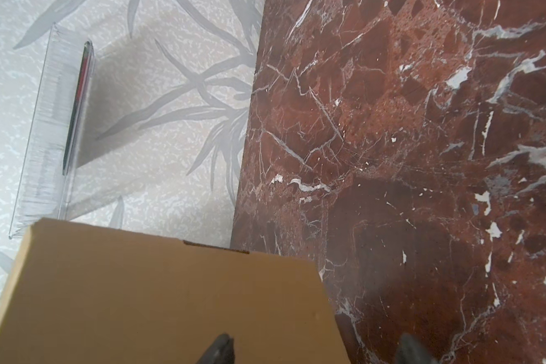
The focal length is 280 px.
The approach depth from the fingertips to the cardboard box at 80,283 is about 0.022 m.
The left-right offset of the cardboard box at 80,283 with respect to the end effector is 0.095 m left.
